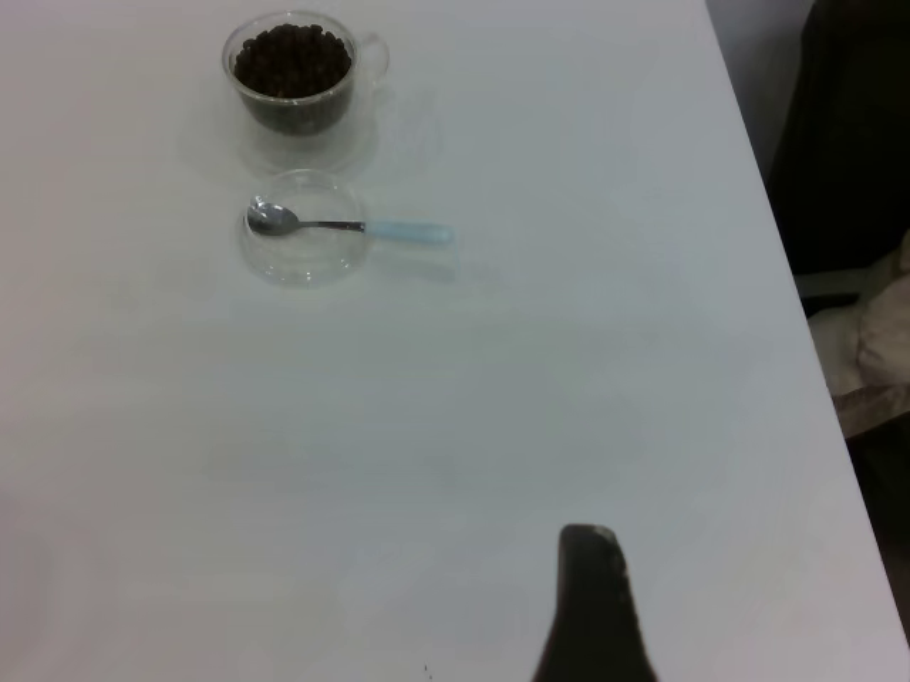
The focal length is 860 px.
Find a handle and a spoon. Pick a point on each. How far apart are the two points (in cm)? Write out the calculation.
Handle: pixel (424, 233), depth ≈ 57.2 cm
Spoon: pixel (266, 219), depth ≈ 57.3 cm
Gap across the image ≈ 10.5 cm
Depth gap = 57.3 - 57.2 = 0.1 cm
Total distance = sqrt(gap across the image^2 + depth gap^2) = sqrt(10.5^2 + 0.1^2) = 10.5 cm
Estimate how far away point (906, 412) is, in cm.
89.8
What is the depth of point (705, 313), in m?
0.550
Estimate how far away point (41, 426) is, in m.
0.496
